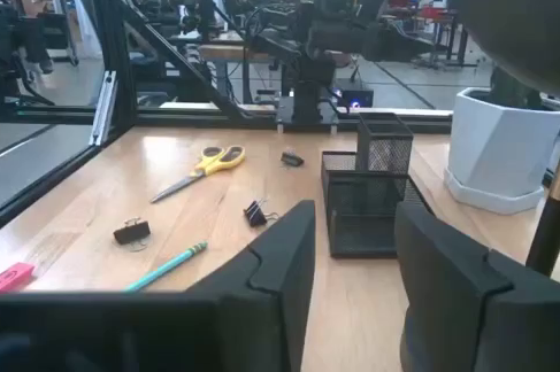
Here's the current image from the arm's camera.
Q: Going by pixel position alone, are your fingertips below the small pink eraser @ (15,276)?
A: No.
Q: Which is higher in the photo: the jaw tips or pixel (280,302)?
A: In the photo, the jaw tips appear higher than pixel (280,302).
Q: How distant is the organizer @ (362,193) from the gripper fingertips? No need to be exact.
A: Estimated at 0.36 metres.
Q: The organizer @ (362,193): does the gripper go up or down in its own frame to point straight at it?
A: It's down.
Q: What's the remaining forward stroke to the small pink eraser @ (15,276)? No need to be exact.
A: About 0.18 metres.
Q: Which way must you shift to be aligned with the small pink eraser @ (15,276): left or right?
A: Left for the small pink eraser @ (15,276).
